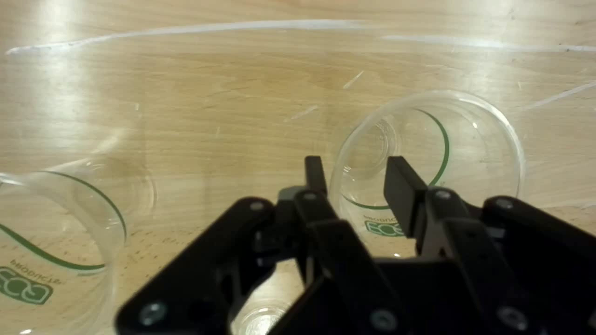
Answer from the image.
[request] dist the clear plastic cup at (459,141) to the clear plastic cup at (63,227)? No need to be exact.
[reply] about 31 cm
